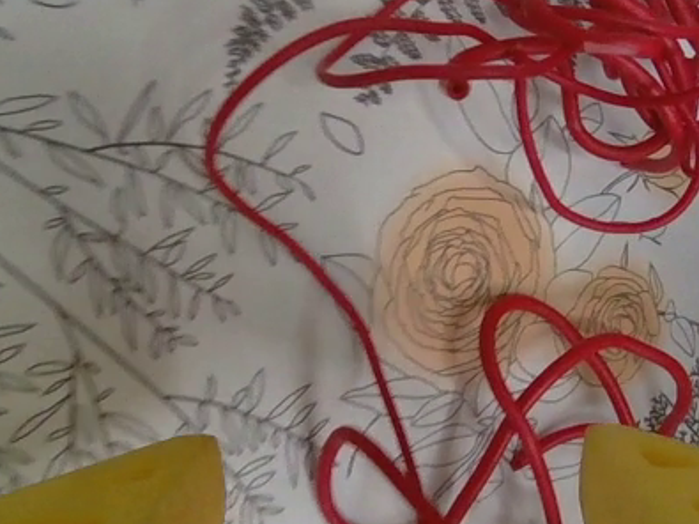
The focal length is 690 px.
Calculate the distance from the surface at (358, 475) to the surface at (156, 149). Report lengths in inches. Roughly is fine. 3 inches.
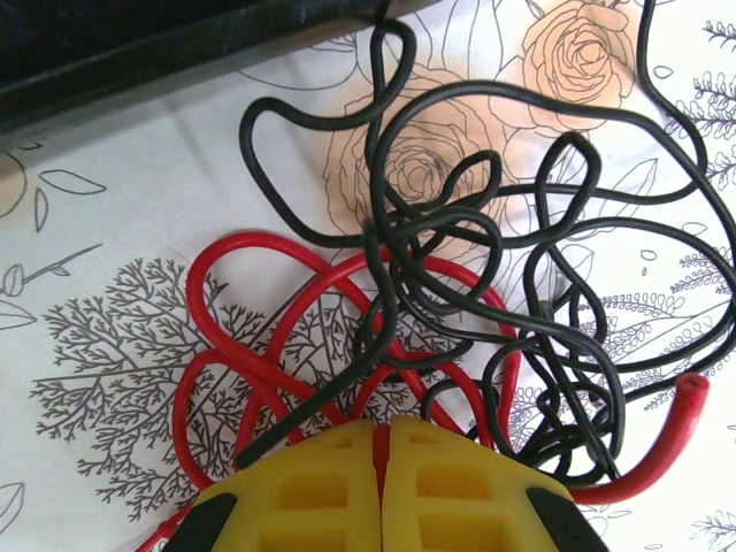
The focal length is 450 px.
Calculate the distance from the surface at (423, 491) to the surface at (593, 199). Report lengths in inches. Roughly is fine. 3 inches.
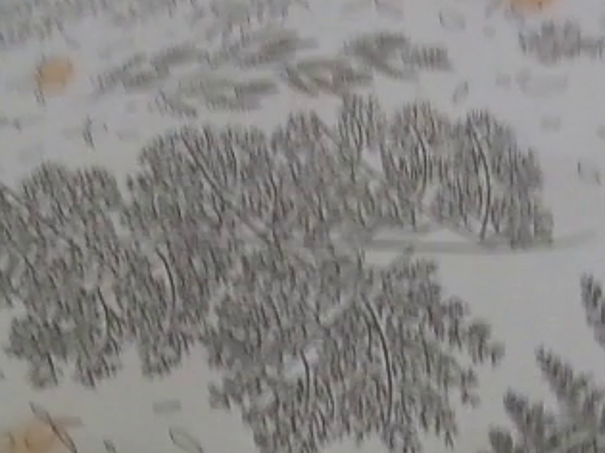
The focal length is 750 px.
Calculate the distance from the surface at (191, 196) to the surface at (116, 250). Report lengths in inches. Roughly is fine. 1 inch.
